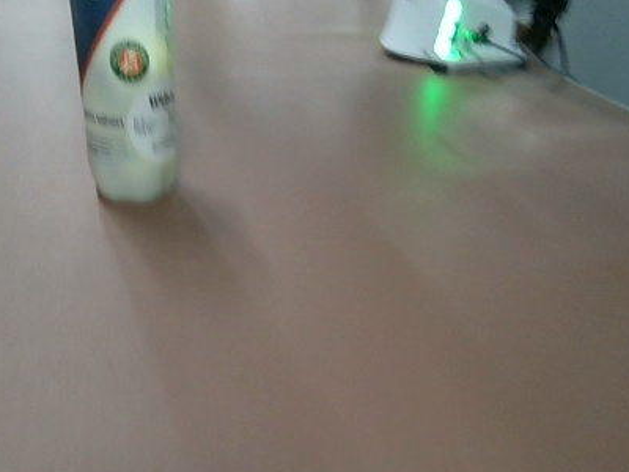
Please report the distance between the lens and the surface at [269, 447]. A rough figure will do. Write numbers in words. Three hundred millimetres
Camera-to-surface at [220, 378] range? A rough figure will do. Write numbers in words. Three hundred thirty-nine millimetres
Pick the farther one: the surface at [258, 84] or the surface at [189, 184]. The surface at [258, 84]
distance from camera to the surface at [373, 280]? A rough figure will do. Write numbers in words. Four hundred thirty-nine millimetres
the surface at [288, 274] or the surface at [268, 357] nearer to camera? The surface at [268, 357]
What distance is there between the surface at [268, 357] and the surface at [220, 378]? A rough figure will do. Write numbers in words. Thirty-three millimetres
